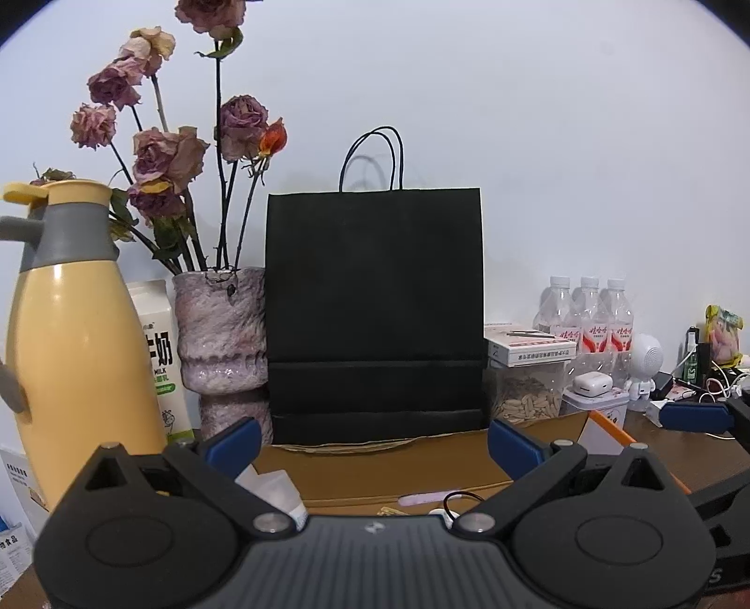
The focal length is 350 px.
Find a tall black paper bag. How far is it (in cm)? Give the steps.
Position in the image: (375, 309)
Opposite edges: (265, 321), (484, 313)
Size in the image = √((484 - 265)² + (321 - 313)²) = 219 px
Real size ≈ 25.1 cm
Depth = focal length · real size / size in the image = 350 · 25.1 / 219 = 40.1 cm
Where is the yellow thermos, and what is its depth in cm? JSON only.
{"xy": [80, 361], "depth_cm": 16.6}
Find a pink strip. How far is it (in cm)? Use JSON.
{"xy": [422, 499], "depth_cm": 28.8}
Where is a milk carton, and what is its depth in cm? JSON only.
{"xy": [157, 356], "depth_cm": 34.6}
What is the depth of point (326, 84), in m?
0.43
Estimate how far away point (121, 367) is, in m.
0.20
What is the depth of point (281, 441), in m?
0.41
